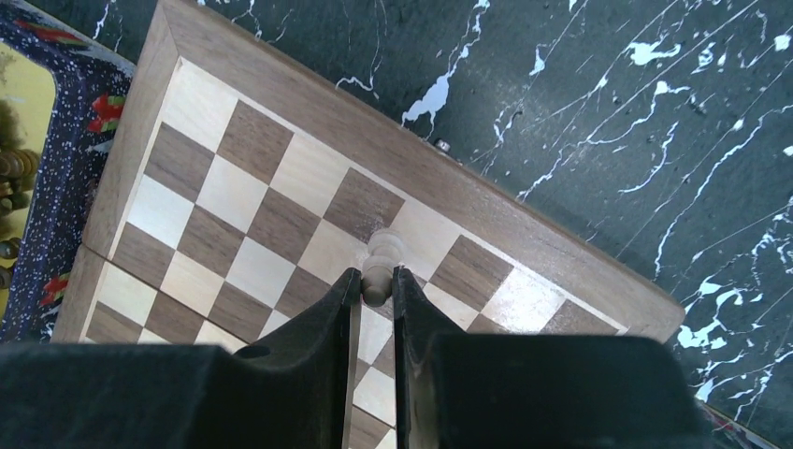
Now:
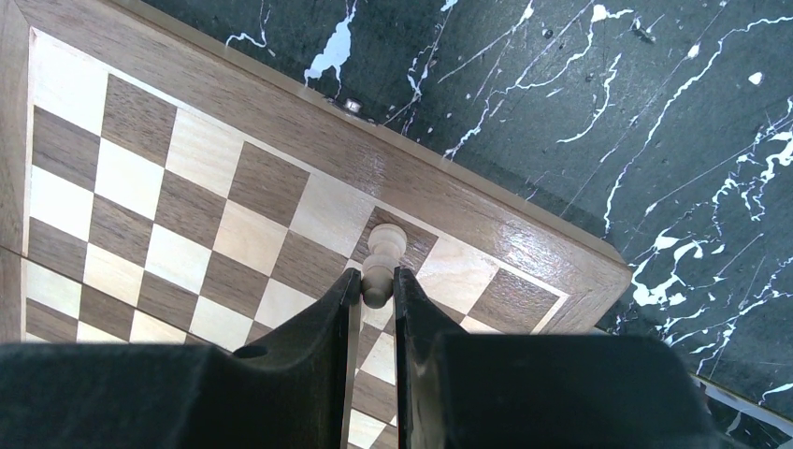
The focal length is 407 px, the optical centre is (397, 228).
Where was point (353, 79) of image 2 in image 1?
[444, 123]
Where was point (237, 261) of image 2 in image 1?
[319, 278]
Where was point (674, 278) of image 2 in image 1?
[716, 322]
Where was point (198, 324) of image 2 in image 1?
hidden
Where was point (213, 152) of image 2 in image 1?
[318, 174]
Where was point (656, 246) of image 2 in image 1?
[701, 291]
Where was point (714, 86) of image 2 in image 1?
[755, 154]
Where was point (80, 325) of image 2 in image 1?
[144, 332]
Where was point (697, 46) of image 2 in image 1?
[741, 120]
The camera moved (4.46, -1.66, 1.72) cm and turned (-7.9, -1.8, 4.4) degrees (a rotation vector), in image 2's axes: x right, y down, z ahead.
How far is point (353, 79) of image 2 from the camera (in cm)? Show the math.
Match in image 1: (444, 123)
Lens distortion: small
Without the rotation = (444, 123) rotated by (7.9, 1.8, -4.4) degrees = (449, 56)
Parallax in x = 449 − 353 = 96 px
Pixels from centre = 449 − 397 = 52 px
Depth = (focal length × move right − pixels from centre × move ahead) ÷ parallax = (407 × 4.46 − 52 × 1.72) ÷ 96 = (1815.22 − 89.44) ÷ 96 = 1725.78 ÷ 96 = 18.0 cm
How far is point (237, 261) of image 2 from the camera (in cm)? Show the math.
Match in image 1: (319, 278)
Lens distortion: small
Without the rotation = (319, 278) rotated by (7.9, 1.8, -4.4) degrees = (335, 227)
Parallax in x = 335 − 237 = 98 px
Pixels from centre = 335 − 397 = -62 px
Depth = (focal length × move right − pixels from centre × move ahead) ÷ parallax = (407 × 4.46 − (-62) × 1.72) ÷ 98 = (1815.22 − (-106.64)) ÷ 98 = 1921.86 ÷ 98 = 19.6 cm
